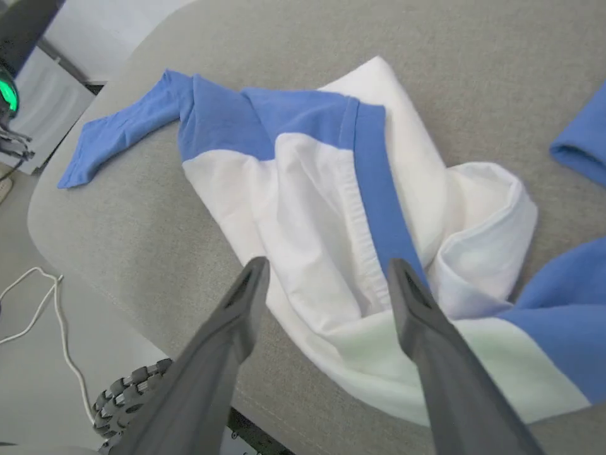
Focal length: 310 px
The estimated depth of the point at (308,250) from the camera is 0.164 m.
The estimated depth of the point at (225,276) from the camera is 0.236 m.
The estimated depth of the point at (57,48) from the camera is 1.299 m.
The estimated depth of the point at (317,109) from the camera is 0.192 m.
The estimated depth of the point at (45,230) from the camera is 0.387 m.
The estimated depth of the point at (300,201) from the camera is 0.177 m.
